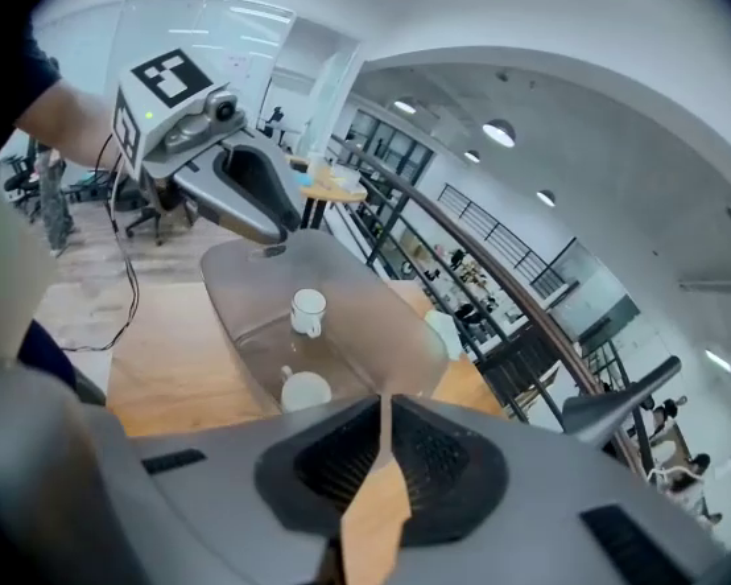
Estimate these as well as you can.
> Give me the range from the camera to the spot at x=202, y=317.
41.1 cm
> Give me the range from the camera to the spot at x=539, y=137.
279.4 cm
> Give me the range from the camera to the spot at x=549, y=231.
417.2 cm
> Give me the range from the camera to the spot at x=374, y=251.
177.3 cm
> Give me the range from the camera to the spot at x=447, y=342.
60.0 cm
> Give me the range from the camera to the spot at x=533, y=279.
511.4 cm
